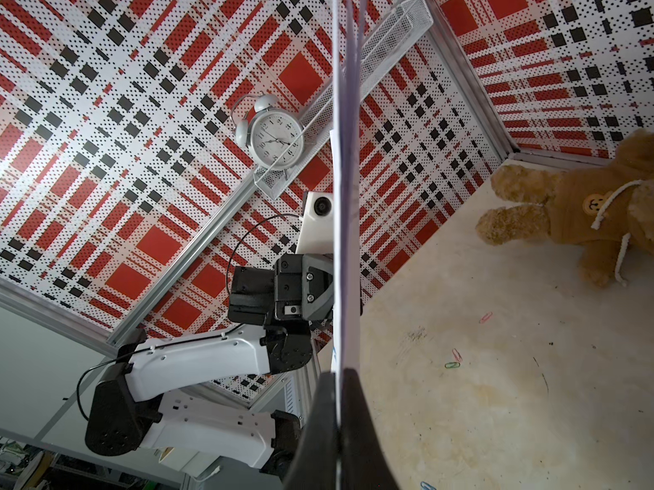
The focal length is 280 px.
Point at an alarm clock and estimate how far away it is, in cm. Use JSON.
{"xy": [272, 134], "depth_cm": 55.5}
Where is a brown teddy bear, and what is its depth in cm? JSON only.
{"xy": [600, 209], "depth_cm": 40.4}
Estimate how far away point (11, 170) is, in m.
0.538
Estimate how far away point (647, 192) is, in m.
0.354
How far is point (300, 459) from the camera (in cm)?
6.4
